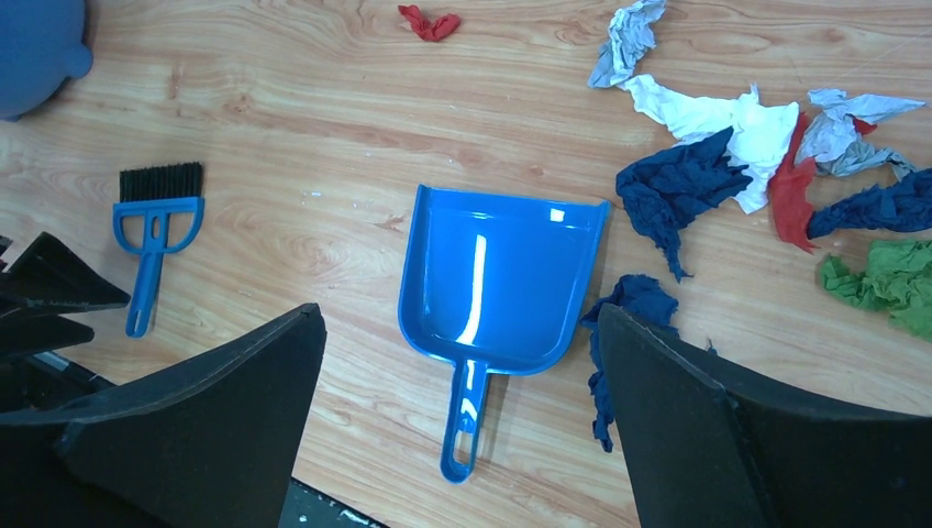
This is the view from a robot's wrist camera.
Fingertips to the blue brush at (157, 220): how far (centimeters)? 39.8 cm
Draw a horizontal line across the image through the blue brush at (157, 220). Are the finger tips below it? yes
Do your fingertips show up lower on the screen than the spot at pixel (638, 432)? no
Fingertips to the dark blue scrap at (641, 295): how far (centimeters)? 16.4 cm
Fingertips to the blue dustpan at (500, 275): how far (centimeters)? 16.8 cm
